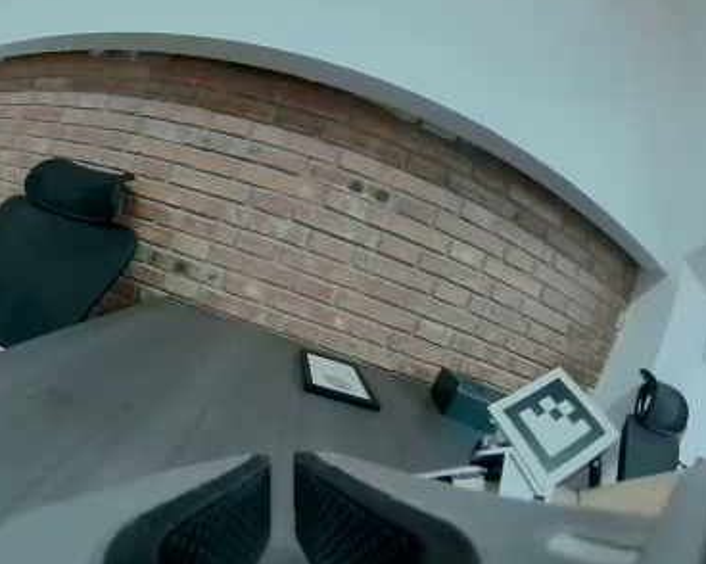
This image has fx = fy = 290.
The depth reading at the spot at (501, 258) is 84.8 centimeters.
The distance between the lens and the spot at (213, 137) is 68.6 centimeters.
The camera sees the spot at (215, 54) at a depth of 60.9 centimeters.
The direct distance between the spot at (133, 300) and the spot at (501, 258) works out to 108.0 centimeters.
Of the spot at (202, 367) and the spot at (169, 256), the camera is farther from the spot at (169, 256).
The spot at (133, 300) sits 67.5 centimeters from the camera.
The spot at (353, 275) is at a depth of 77.9 centimeters.
